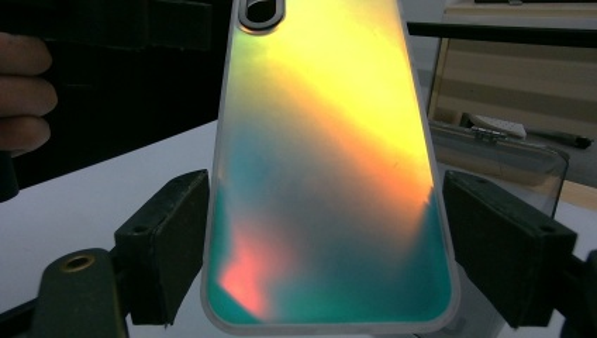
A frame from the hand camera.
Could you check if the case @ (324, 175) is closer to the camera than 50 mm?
No.
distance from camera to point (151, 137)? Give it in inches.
48.2 in.
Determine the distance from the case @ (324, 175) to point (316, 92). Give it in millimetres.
37 mm.
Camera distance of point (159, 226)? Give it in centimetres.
6.6 cm.
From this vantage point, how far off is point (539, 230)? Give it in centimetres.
6.4 cm.
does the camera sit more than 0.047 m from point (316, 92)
Yes.
